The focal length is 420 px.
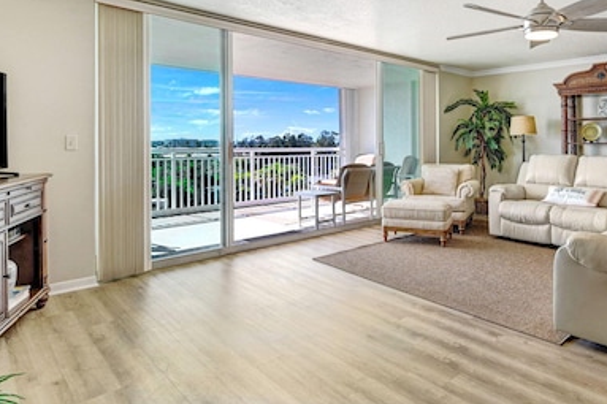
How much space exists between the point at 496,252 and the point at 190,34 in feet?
12.4

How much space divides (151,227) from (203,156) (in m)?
0.86

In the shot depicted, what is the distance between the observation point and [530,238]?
448 cm

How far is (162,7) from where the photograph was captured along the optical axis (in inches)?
149

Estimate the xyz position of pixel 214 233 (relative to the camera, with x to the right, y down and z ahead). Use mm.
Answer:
(-878, 296, 4682)

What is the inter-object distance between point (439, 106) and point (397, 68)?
3.22 feet

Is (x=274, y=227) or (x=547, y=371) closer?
(x=547, y=371)

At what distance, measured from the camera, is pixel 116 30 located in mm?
3657

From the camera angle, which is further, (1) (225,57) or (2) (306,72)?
(2) (306,72)

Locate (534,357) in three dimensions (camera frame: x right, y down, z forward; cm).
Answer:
(126, 83, 223)

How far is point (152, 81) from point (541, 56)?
495 cm

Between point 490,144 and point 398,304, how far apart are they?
424cm

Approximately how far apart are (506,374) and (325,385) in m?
0.90

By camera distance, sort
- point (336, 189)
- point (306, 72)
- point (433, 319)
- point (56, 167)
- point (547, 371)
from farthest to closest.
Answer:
point (306, 72) → point (336, 189) → point (56, 167) → point (433, 319) → point (547, 371)

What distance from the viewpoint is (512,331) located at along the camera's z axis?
253 centimetres

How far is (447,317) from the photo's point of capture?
2790 millimetres

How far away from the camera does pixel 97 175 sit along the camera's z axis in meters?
3.73

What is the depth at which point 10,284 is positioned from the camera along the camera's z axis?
2975mm

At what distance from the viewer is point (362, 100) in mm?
8913

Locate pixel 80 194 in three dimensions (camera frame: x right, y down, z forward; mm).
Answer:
(-1705, -97, 3651)

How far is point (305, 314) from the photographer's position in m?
2.98

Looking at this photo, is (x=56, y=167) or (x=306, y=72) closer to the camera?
(x=56, y=167)

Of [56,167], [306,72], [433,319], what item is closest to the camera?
[433,319]
